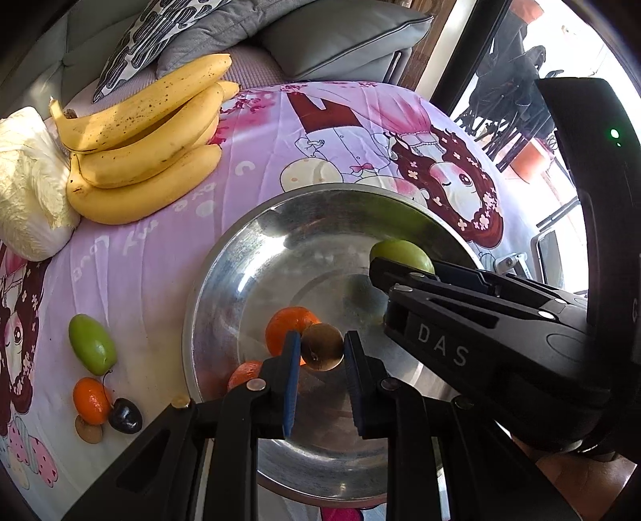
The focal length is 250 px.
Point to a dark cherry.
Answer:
(125,414)

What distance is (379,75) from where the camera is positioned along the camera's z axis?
36.7 centimetres

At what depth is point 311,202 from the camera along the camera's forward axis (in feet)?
0.591

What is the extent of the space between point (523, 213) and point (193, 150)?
426 millimetres

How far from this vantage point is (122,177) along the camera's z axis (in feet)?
0.476

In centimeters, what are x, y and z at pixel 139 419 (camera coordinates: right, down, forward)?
(-13.0, 10.4, 11.8)

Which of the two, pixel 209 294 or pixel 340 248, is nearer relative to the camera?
pixel 209 294

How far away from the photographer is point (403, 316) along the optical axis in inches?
3.17

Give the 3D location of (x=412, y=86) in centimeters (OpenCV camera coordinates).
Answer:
(25.1, -51.1, 48.2)

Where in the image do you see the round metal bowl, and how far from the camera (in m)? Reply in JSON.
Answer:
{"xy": [224, 280], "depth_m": 0.155}

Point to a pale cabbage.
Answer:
[28,188]

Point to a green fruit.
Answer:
(92, 346)

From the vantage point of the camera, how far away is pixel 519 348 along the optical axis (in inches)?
1.63

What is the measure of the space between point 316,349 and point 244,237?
0.298 feet

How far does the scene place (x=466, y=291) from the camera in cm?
8.4

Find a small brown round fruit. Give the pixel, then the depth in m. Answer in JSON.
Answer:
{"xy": [322, 348], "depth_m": 0.120}

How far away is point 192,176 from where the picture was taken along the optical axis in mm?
195

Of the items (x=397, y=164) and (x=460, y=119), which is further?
(x=460, y=119)

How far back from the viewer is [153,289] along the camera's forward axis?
16.2 cm

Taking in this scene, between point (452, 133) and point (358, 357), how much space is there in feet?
1.258

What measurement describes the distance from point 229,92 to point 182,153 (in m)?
0.100

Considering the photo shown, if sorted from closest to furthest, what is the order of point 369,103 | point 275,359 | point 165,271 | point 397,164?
point 275,359 < point 165,271 < point 397,164 < point 369,103

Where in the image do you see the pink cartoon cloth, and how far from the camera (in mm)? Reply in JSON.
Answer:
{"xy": [132, 273], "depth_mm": 163}
